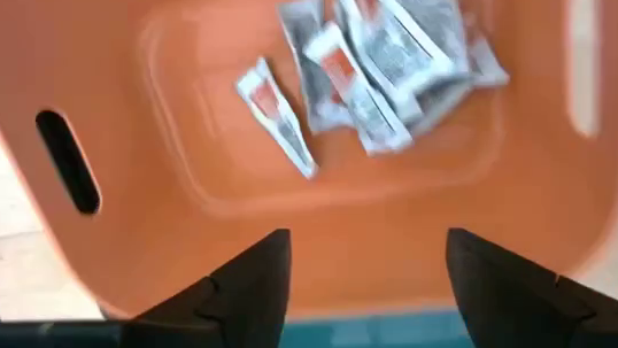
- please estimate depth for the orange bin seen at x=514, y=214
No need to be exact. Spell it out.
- sixteen centimetres
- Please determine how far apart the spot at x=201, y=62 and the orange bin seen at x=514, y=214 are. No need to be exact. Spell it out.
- sixteen centimetres
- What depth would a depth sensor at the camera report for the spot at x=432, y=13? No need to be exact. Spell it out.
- fifteen centimetres
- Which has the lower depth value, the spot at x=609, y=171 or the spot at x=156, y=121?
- the spot at x=609, y=171
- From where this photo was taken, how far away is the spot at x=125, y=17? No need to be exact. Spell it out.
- eighteen centimetres
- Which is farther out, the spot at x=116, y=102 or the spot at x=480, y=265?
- the spot at x=116, y=102
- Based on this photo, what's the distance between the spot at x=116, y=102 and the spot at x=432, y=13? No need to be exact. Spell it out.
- fifteen centimetres
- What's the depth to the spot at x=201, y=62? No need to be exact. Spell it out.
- nineteen centimetres
